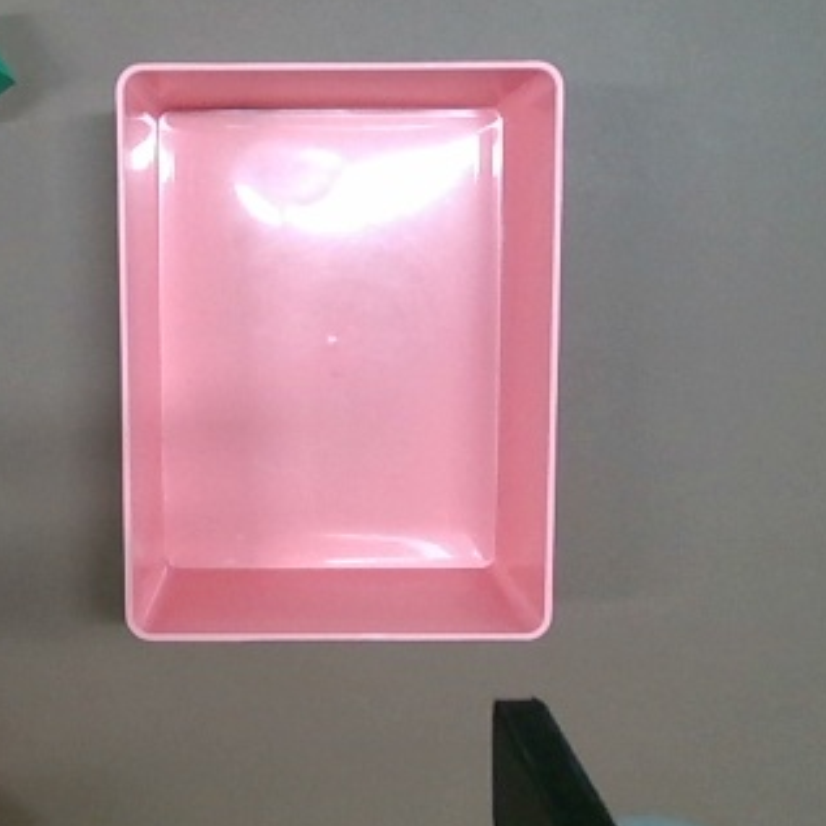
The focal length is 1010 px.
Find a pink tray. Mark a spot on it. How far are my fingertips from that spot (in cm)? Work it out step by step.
Where the fingertips would meet: at (197, 717), depth ≈ 16.4 cm
Pink tray: at (342, 227), depth ≈ 64.1 cm
Forward = object depth - fingertip depth = 64.1 - 16.4 = 47.7 cm
Right of the fingertips ≈ 6.0 cm
Down from the fingertips ≈ -13.8 cm
Distance = sqrt(forward^2 + right^2 + down^2) = sqrt(47.7^2 + 6.0^2 + (-13.8)^2) = 50.0 cm
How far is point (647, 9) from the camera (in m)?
0.624
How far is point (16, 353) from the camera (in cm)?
65.6
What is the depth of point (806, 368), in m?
0.645
